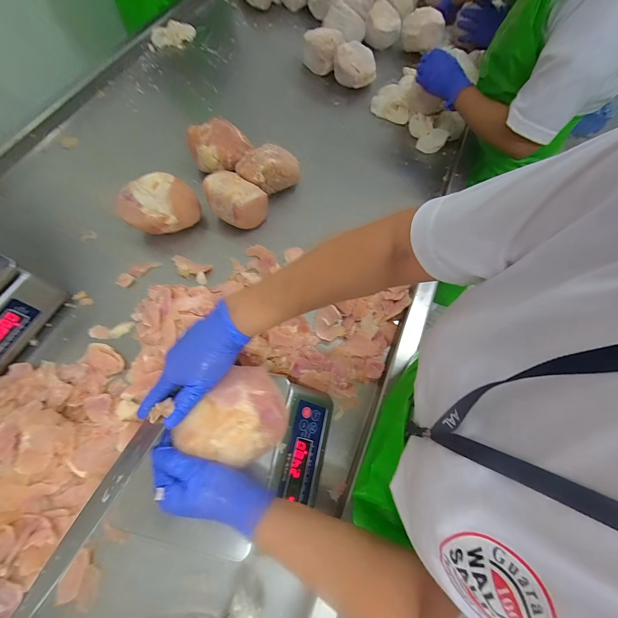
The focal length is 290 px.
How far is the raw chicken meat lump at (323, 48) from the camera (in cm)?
91.0
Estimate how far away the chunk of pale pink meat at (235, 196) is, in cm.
66.4
